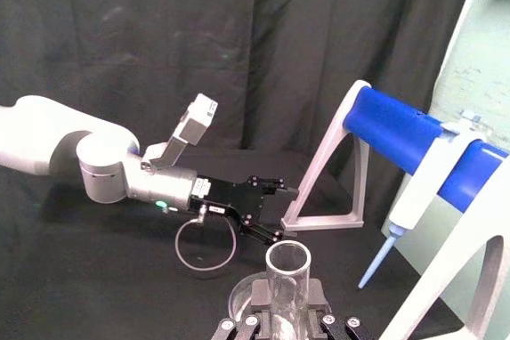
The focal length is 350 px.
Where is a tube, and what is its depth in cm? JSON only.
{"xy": [287, 255], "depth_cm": 15.5}
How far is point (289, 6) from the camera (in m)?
0.791
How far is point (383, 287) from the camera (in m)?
0.545
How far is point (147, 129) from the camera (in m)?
0.873
